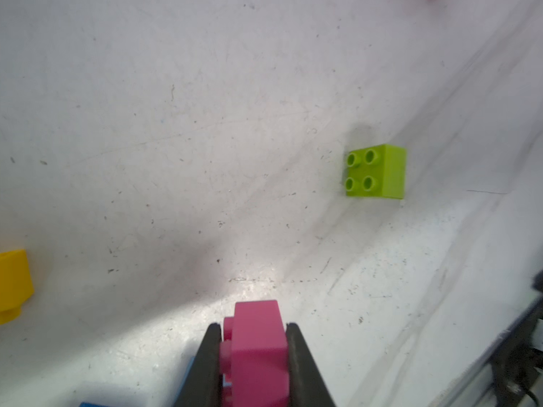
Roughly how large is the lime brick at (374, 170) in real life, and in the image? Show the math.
Real size ≈ 3.1 cm
Opposite edges: (373, 197), (376, 145)
Size in pixels = √((376 − 373)² + (197 − 145)²) = 52 px
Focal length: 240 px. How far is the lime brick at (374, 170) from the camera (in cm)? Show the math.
Depth = focal length × real size / size in pixels = 240 × 3.1 / 52 = 14.3 cm
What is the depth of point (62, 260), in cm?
10.9
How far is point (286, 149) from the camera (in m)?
0.154
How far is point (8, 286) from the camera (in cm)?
9.1
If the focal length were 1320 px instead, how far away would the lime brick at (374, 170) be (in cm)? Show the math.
Depth = focal length × real size / size in pixels = 1320 × 3.1 / 52 = 78.7 cm
